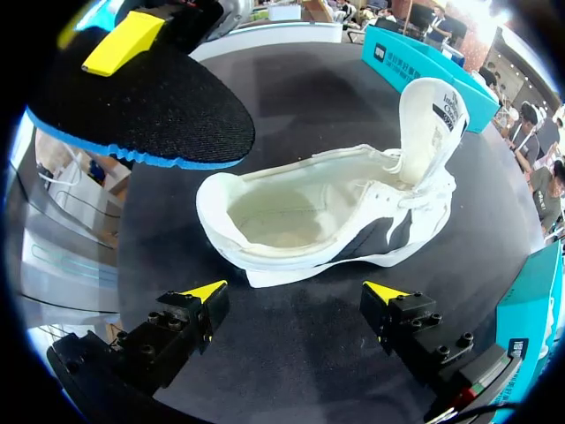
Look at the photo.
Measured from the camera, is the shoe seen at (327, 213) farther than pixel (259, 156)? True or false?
False.
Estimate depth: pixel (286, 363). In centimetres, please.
16.2 cm.
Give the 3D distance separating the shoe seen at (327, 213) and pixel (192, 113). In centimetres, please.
15.5 cm.
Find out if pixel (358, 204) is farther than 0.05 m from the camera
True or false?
True.
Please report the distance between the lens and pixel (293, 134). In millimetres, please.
276 mm.
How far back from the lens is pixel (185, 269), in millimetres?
201 mm.
